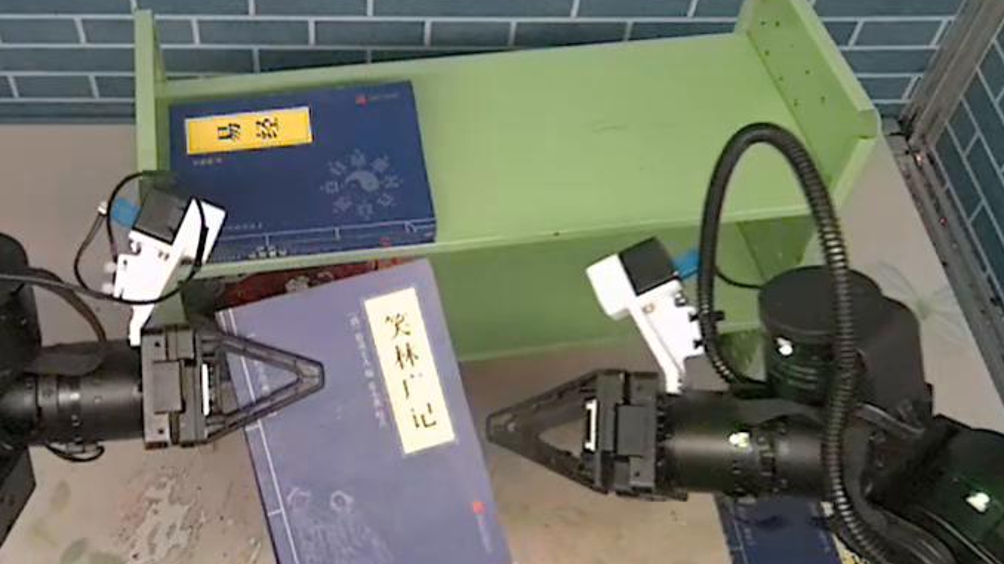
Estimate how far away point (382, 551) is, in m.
0.629
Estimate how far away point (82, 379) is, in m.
0.591
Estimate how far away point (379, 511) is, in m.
0.633
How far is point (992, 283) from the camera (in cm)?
116.5
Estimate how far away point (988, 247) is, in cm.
118.5
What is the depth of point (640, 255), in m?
0.642
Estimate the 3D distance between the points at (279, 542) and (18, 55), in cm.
77.4
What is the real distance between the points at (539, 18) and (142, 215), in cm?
67.1
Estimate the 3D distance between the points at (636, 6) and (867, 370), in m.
0.725
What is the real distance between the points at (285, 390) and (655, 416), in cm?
20.7
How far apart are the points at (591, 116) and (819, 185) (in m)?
0.388
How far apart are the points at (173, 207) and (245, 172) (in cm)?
17.9
